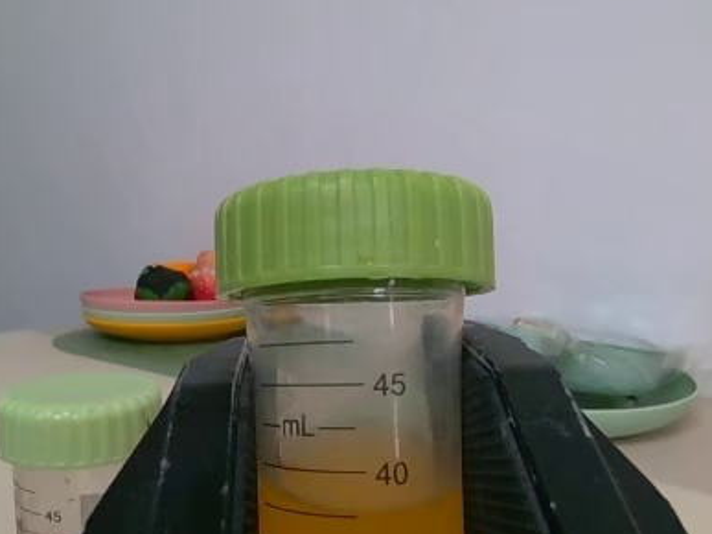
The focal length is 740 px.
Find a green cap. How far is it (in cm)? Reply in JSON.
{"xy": [368, 221], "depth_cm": 7.9}
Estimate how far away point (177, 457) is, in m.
0.07
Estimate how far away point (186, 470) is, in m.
0.07
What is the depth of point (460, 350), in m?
0.09
